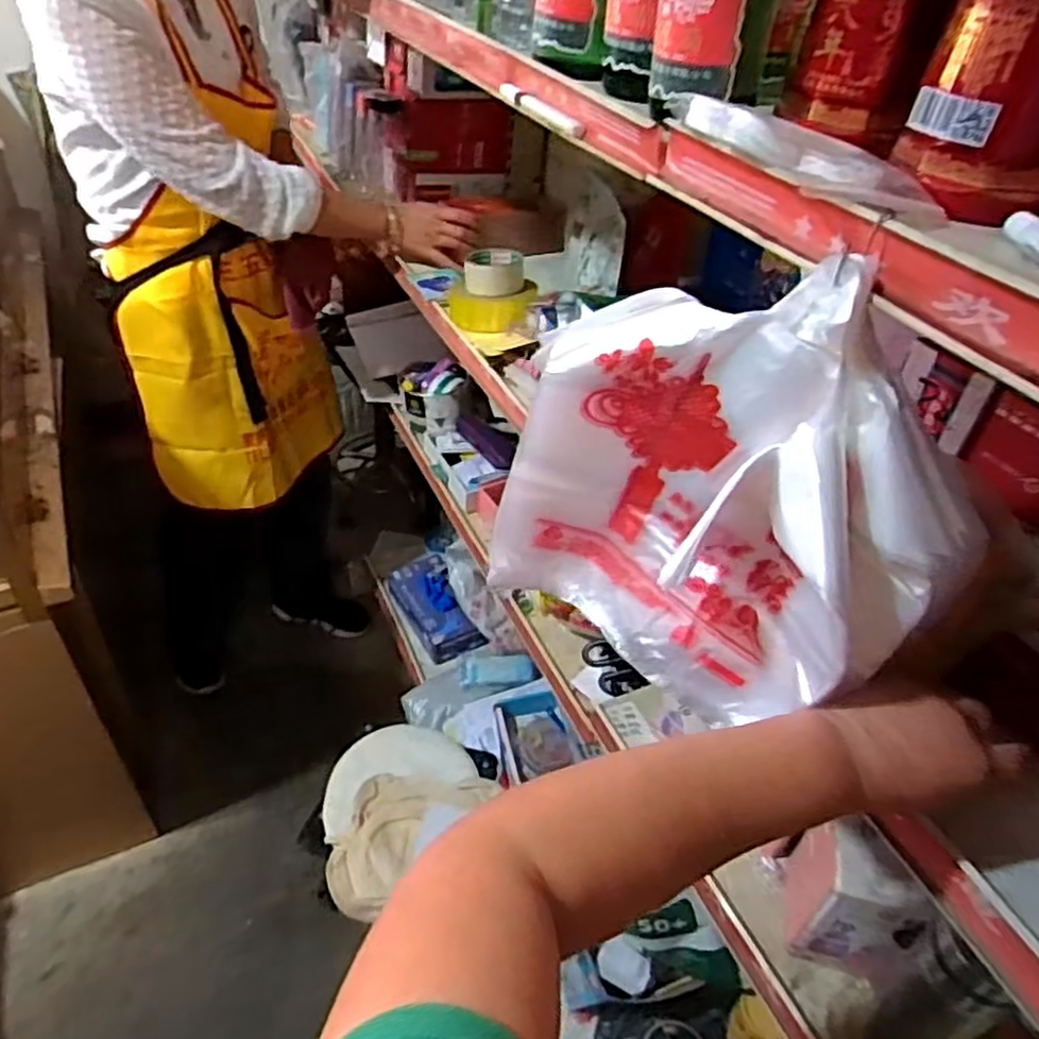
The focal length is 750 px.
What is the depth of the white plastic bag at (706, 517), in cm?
41.9
